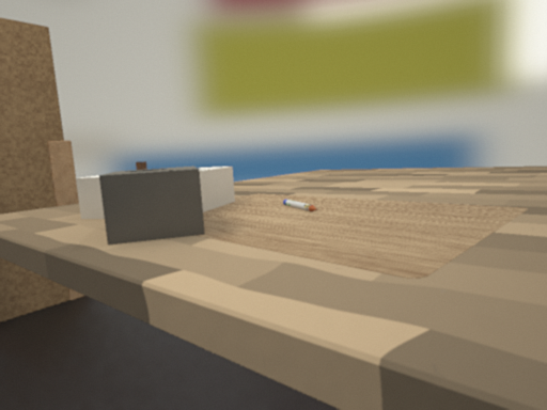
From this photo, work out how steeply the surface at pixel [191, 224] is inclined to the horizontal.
90 deg

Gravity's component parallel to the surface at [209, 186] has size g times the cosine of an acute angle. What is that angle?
0 deg

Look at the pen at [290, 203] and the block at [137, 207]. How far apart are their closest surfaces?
12.8 centimeters

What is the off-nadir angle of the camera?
82 deg

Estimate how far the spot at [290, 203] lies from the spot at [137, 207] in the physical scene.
22.5 centimeters

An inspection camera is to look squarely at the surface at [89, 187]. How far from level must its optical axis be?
0 deg

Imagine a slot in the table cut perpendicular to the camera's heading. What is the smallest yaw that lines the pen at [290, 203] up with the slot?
67 deg

